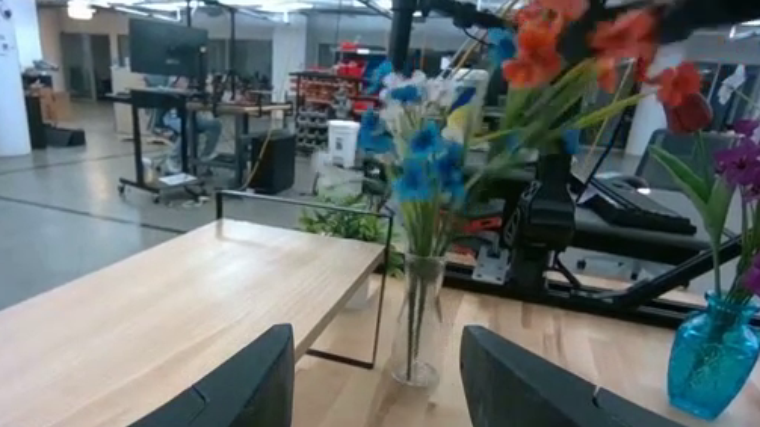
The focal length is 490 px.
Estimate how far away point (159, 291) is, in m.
0.364
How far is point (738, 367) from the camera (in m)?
0.486
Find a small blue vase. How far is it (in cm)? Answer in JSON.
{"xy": [715, 352], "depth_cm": 49.4}
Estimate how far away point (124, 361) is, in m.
0.279
